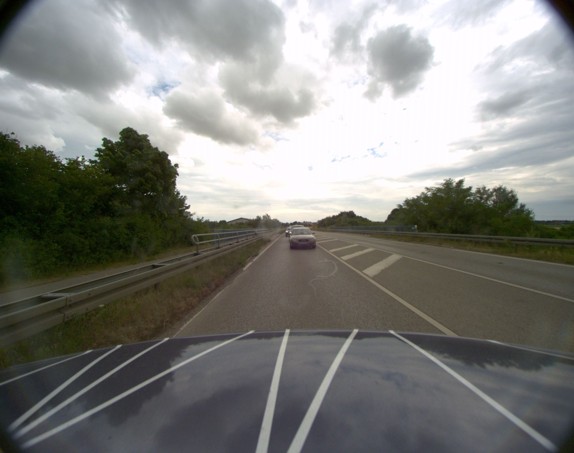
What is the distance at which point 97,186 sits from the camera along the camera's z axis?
9.06 meters

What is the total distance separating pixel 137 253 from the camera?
33.6 feet

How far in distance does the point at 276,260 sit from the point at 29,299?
7756 mm

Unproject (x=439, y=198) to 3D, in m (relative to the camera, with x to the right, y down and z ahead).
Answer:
(12.59, -2.49, 16.80)

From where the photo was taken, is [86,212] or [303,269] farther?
[86,212]

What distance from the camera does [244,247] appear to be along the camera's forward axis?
11810 millimetres

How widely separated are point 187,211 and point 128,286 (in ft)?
40.9

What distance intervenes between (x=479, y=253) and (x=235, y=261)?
11710 millimetres

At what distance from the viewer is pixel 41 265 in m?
6.98

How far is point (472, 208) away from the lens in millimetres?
13672

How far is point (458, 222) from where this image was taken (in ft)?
48.7

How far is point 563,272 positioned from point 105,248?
16.5 m

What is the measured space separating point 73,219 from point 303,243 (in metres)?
11.0

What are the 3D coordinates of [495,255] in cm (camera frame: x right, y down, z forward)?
(949, 123, 923)

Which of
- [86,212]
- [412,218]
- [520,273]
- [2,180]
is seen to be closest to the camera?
[520,273]

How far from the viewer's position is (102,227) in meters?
8.77

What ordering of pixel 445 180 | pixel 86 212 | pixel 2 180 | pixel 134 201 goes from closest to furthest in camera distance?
pixel 2 180 < pixel 86 212 < pixel 134 201 < pixel 445 180

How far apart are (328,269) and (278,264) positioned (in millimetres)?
2329

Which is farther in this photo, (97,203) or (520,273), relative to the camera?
(97,203)

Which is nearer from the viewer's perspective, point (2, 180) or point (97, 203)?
point (2, 180)

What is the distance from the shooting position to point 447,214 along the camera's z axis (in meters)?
15.7

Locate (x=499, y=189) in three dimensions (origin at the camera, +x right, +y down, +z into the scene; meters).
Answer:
(17.03, -3.17, 16.28)

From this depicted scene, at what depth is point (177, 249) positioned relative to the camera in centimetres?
1272
